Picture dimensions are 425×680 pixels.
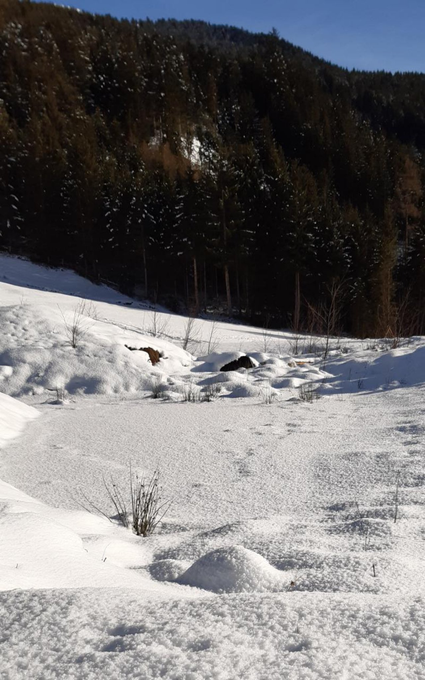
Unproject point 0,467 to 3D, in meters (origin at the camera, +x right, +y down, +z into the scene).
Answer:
(-1.72, 1.04, 3.97)

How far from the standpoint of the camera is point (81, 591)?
1202 millimetres

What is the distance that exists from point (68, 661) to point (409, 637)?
68cm

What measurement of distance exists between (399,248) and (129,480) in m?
41.2

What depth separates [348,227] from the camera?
30125mm

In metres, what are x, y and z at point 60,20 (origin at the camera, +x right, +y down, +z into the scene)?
(-19.00, -40.02, 61.31)

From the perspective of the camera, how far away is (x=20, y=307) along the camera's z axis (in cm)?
1018

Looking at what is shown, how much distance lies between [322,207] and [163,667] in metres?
32.4

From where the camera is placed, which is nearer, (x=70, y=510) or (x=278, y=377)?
(x=70, y=510)

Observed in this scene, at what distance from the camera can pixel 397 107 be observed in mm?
74812

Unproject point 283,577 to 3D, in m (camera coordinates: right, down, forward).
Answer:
(0.24, 0.82, 1.68)

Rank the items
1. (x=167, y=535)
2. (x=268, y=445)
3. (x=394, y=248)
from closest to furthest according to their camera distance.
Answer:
(x=167, y=535)
(x=268, y=445)
(x=394, y=248)

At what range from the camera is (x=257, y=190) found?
32.2 metres

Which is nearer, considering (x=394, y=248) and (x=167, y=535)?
(x=167, y=535)

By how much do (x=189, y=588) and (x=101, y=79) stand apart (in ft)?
203

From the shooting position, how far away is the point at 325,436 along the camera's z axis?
4574 millimetres

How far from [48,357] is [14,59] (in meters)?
53.9

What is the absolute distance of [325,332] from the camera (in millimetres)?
22328

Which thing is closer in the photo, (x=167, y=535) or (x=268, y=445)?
(x=167, y=535)

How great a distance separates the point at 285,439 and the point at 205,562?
2868 millimetres

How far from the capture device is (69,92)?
50375 mm

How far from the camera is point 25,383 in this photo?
7.99 m

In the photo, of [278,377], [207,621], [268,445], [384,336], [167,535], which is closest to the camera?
[207,621]
